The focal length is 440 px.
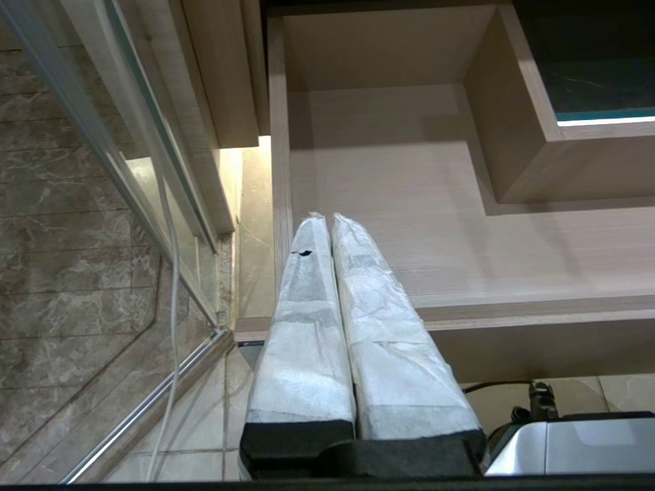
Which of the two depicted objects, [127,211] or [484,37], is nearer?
[484,37]

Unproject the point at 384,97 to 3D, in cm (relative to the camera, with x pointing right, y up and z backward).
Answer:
(7.3, 19.5, -59.7)

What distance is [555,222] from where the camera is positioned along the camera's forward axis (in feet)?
1.746

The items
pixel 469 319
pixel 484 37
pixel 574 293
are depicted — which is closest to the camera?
pixel 469 319

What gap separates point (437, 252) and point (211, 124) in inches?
12.28

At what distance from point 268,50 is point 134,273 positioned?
413 mm

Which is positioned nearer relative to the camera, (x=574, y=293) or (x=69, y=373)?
(x=574, y=293)

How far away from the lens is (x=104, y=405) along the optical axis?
0.580 m

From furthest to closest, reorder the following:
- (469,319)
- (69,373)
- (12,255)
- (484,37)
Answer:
(12,255)
(69,373)
(484,37)
(469,319)

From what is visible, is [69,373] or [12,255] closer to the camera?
[69,373]

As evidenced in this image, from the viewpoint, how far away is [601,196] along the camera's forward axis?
548 mm

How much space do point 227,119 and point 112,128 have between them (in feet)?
0.909

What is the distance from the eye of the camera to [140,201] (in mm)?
343

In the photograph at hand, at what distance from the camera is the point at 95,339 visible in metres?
0.621

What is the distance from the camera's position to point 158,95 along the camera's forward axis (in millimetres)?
426

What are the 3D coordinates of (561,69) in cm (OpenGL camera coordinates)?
(24.1, 18.4, -48.5)

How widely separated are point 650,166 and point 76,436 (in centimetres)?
75.9

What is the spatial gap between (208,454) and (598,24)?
0.703m

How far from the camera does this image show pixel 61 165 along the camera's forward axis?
0.758 metres

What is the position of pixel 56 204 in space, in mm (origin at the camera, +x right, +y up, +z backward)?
(-466, 71, -723)

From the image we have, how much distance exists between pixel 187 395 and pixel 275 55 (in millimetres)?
469

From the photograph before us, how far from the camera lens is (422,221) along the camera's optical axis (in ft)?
1.713

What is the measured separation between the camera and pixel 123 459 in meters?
0.565
